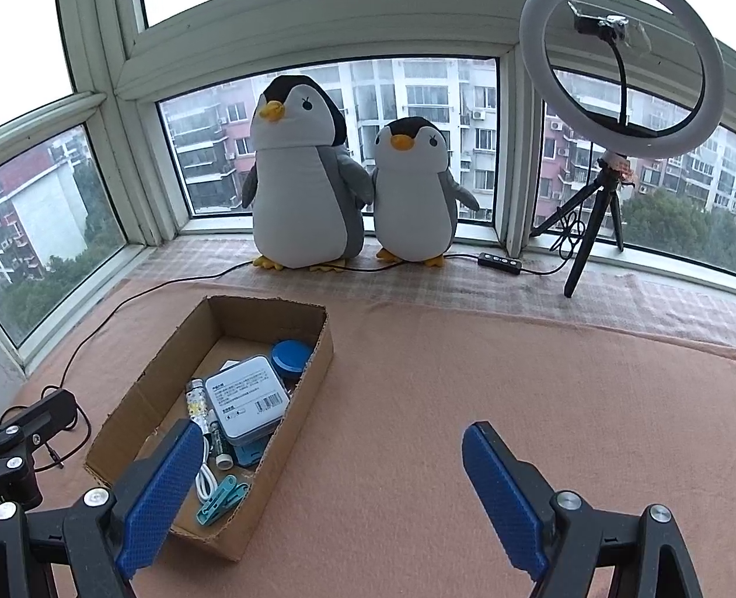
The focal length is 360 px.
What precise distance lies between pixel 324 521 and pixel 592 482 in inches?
9.81

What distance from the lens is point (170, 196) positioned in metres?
0.672

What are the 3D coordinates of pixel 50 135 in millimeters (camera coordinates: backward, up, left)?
(-416, 322, 567)

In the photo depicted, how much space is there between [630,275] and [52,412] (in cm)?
72.1

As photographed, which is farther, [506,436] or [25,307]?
[25,307]

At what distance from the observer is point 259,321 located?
41.5cm

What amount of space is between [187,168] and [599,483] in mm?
860

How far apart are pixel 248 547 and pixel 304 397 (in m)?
0.150

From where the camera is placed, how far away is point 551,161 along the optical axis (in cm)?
49.0

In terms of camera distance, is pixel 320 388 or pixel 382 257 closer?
pixel 320 388

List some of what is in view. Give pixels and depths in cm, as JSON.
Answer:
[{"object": "pink cloth", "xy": [505, 387], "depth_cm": 35.9}]

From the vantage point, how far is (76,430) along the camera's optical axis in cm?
32.2

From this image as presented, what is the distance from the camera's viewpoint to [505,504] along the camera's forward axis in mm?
75

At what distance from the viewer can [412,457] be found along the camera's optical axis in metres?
0.304

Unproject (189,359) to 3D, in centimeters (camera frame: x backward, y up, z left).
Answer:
(-38.4, -7.0, 21.0)

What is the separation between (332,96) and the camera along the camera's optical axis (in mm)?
521

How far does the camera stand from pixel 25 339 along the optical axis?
42.7 cm

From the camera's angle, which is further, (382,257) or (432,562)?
(382,257)
